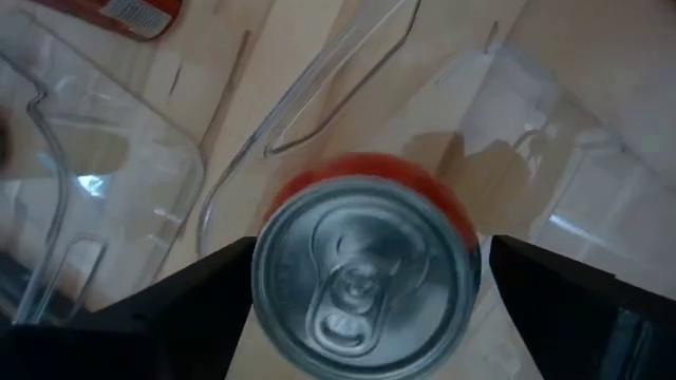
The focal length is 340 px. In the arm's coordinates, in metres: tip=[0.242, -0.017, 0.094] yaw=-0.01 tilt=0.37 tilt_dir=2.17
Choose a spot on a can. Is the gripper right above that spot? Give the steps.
Can: pixel (367, 265)
Spot straight below the gripper: (372, 252)
Error right in the picture ≈ 0.001 m
Error up in the picture ≈ 0.001 m
Picture right, in the arm's axes = (cos(yaw), sin(yaw)) = (cos(-0.01), sin(-0.01)) = (1.000, -0.010)
Picture up, in the arm's axes = (-sin(yaw), cos(yaw)) = (0.010, 1.000)
Move = error right · picture right + error up · picture up = 0.001 · (1.000, -0.010) + 0.001 · (0.010, 1.000) = (0.001, 0.001) m
New position = tip + move = (0.242, -0.017) + (0.001, 0.001) = (0.243, -0.016) m
Distance to move = √(0.001² + 0.001²) = 0.001 m
Lined up (within 0.02 m)? 0.001 < 0.02, so yes
